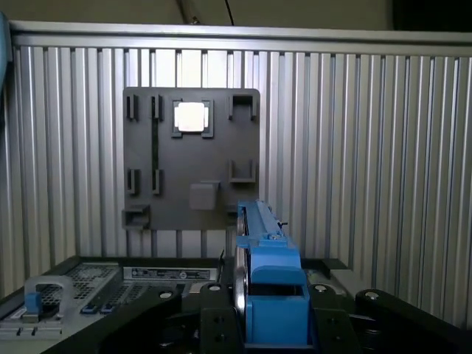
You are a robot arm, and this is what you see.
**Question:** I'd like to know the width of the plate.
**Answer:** 20.5cm

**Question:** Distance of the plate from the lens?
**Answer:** 44.1cm

